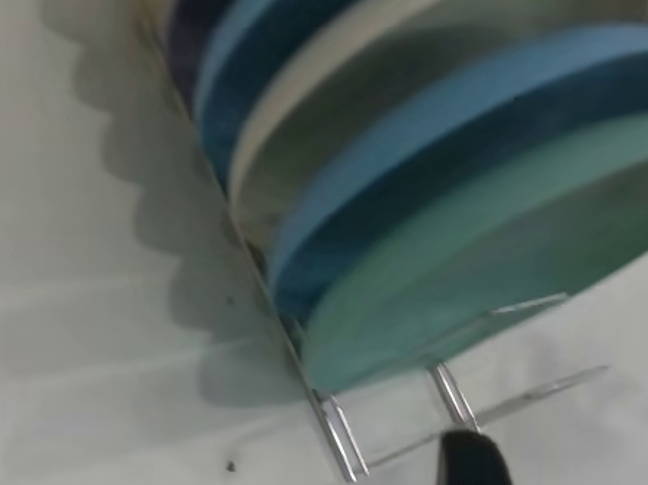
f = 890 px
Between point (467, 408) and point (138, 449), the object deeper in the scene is point (467, 408).
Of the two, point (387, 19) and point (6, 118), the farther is point (6, 118).
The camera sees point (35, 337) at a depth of 339 mm.
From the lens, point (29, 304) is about 345 mm away.
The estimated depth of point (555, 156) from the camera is 290 mm.
